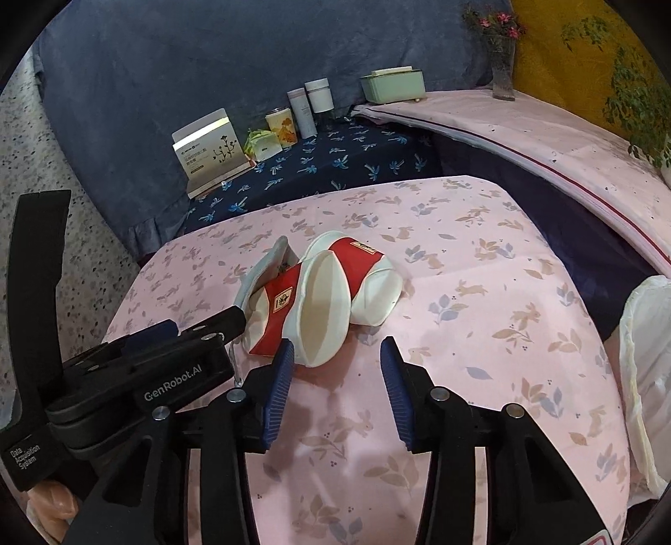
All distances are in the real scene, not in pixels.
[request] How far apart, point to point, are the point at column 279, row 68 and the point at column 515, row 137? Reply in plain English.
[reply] About 742 mm.
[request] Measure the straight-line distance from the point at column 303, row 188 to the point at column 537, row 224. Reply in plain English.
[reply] 574 mm or so.
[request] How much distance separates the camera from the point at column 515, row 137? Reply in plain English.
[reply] About 328 mm from the camera.
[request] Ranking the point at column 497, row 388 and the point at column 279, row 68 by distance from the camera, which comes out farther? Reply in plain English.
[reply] It would be the point at column 279, row 68.
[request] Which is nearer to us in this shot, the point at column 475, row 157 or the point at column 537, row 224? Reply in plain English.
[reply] the point at column 537, row 224
